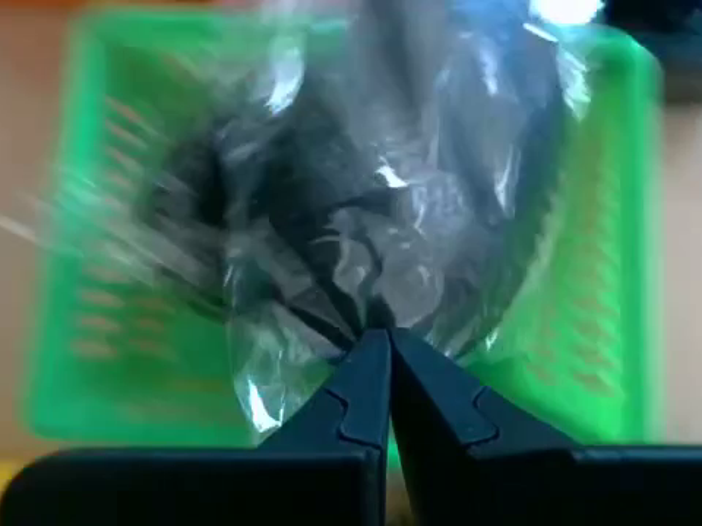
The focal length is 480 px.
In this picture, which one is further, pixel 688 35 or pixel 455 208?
pixel 688 35

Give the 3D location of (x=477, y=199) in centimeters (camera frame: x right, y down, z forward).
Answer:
(3.2, -1.6, 12.1)

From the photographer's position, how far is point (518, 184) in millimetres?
124

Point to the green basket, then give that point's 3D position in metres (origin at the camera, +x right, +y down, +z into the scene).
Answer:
(106, 336), at (-0.069, 0.021, 0.132)

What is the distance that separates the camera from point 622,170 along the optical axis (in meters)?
0.123

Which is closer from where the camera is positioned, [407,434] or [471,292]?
[407,434]

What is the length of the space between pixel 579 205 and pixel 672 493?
10.9cm

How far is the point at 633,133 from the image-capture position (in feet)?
0.397

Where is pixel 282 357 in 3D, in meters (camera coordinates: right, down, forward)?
(-0.017, 0.023, 0.115)

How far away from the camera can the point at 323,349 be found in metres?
0.114

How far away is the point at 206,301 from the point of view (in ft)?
0.412

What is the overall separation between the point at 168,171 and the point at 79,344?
2.03 inches

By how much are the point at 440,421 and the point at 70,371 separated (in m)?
0.101

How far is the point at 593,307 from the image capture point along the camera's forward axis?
12.9 centimetres

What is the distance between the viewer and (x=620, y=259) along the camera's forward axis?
0.398 ft

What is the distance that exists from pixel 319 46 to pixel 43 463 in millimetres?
113

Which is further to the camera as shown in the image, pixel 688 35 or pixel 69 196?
pixel 688 35

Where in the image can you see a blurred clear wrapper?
(369,219)

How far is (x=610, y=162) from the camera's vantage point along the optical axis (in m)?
0.126
